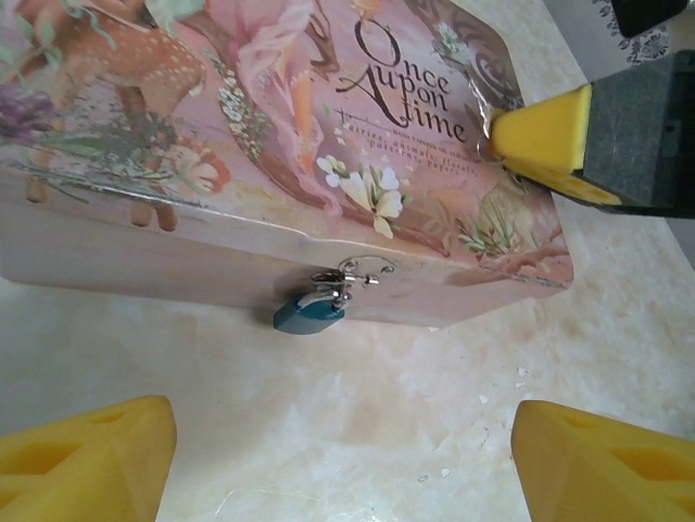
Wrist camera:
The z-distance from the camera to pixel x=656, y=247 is 50.6cm.
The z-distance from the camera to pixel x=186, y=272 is 15.8cm.
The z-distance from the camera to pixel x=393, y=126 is 17.9cm.
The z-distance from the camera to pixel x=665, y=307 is 45.6cm.
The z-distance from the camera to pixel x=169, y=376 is 17.6cm.
